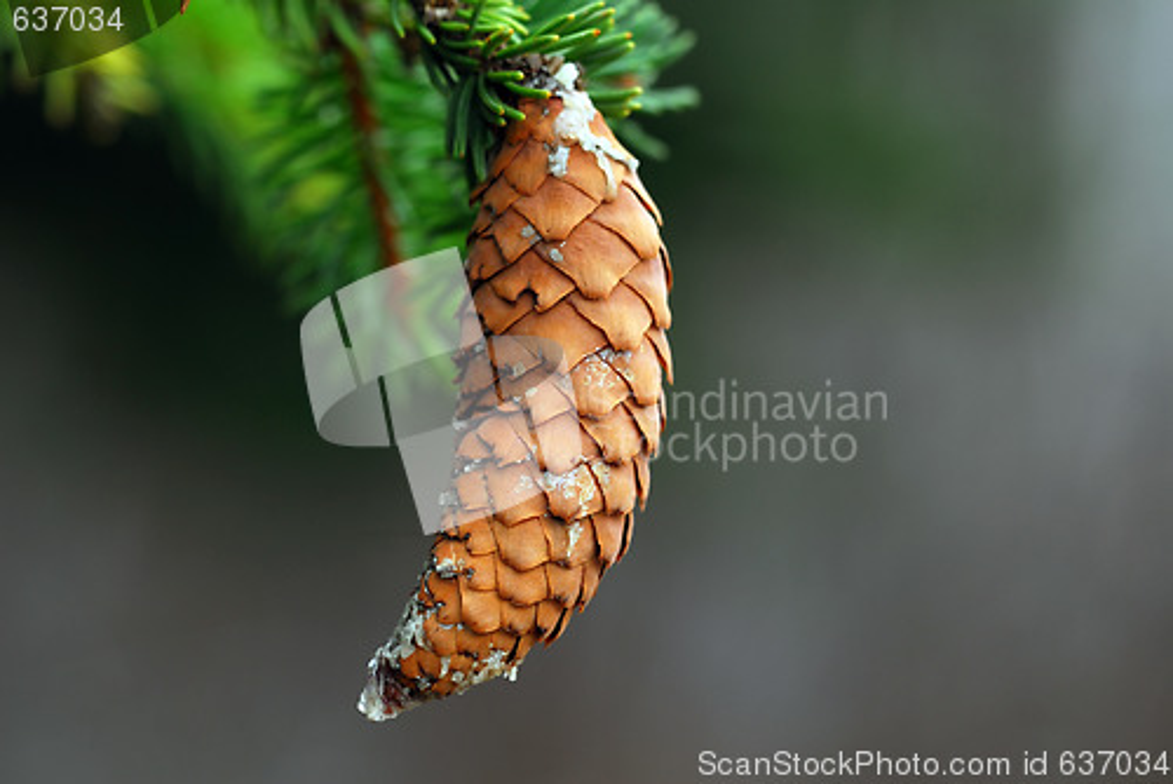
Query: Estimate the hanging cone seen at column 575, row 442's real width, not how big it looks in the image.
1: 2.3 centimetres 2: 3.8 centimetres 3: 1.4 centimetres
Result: 2
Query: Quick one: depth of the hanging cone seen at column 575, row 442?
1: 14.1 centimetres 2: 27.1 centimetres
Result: 2
